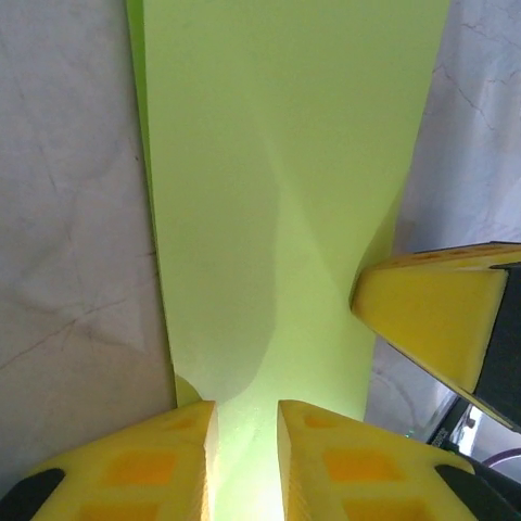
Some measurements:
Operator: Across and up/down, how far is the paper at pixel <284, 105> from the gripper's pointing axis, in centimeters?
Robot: It's 0.7 cm to the right and 6.3 cm up in the gripper's frame.
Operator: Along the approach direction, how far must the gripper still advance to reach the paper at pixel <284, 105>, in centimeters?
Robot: The paper at pixel <284, 105> is 2.1 cm ahead.
